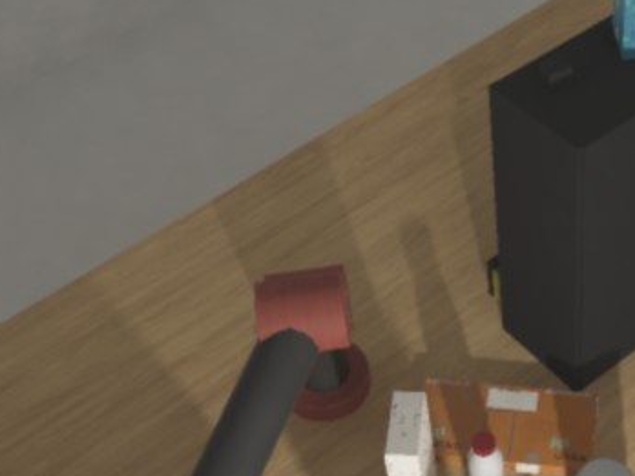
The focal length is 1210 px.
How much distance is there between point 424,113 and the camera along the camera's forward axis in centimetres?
212.4

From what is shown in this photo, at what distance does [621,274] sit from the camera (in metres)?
1.555

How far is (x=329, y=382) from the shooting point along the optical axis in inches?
66.26

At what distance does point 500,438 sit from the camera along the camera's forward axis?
63.68 inches

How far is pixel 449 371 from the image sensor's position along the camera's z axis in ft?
5.683

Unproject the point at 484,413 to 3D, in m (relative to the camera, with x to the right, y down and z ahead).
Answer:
(0.227, 0.240, 1.650)

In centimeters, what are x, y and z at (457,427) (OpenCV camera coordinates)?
(18.9, 25.7, 164.1)

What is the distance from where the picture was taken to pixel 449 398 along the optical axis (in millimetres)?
1675

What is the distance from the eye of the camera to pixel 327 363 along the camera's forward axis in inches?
65.16

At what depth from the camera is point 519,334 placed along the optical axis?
1731 millimetres

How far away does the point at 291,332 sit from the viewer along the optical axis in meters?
1.469
